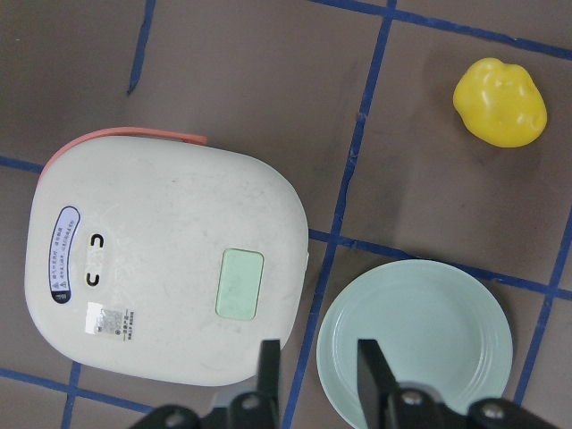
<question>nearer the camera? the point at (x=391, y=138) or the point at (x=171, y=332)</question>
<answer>the point at (x=171, y=332)</answer>
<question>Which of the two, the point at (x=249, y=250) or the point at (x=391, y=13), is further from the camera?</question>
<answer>the point at (x=391, y=13)</answer>
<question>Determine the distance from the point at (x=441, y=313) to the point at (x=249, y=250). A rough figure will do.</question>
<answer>about 27 cm</answer>
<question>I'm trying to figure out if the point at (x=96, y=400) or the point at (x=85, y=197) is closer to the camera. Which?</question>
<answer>the point at (x=85, y=197)</answer>
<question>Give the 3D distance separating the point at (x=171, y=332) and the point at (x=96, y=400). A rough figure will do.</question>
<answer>about 29 cm</answer>
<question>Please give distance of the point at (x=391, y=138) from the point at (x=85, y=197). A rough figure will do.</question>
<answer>about 30 cm</answer>
